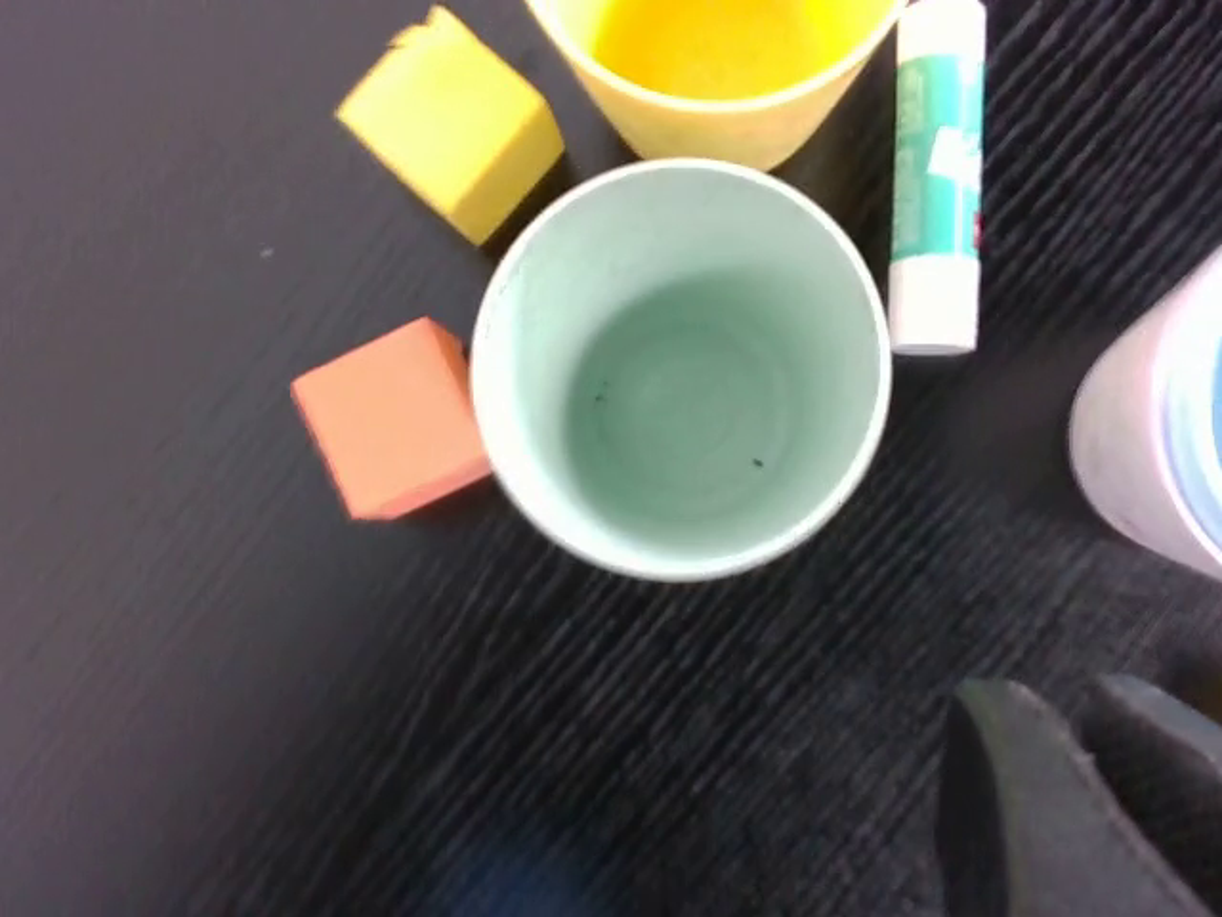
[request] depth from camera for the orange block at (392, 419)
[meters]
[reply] about 0.271m
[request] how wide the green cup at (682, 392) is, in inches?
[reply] about 2.8in
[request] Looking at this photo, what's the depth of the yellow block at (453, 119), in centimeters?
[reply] about 27.2cm
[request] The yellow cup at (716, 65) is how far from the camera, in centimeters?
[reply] about 29.7cm
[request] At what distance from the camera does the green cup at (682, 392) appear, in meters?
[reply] about 0.283m
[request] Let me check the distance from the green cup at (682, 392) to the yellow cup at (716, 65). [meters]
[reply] about 0.086m
